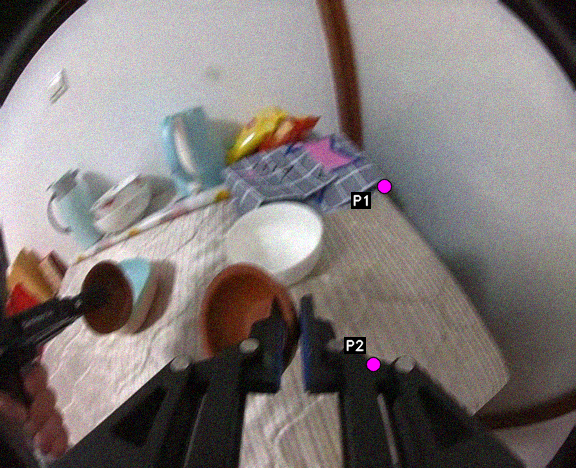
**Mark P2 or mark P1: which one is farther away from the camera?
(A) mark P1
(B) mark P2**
(A)

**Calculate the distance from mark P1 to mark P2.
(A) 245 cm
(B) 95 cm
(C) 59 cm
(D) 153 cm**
(C)

